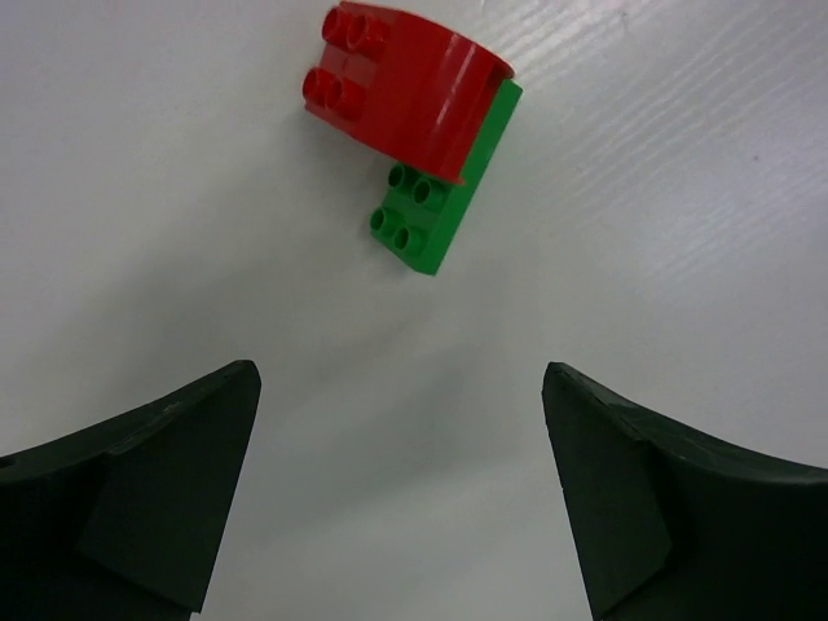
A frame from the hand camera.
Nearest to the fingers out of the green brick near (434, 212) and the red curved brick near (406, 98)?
green brick

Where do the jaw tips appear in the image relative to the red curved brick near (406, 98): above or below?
below

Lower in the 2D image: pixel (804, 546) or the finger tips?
pixel (804, 546)

